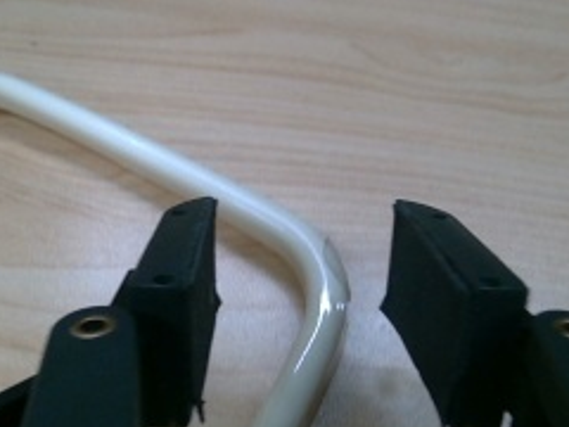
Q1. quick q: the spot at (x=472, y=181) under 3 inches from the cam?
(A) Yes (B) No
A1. B

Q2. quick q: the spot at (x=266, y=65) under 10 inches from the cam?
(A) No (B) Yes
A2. B

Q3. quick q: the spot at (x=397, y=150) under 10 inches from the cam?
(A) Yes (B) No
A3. A

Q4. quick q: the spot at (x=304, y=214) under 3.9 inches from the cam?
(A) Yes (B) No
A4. B

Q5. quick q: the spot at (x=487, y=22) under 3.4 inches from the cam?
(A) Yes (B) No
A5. B

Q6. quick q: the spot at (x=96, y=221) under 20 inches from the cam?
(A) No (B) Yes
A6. B

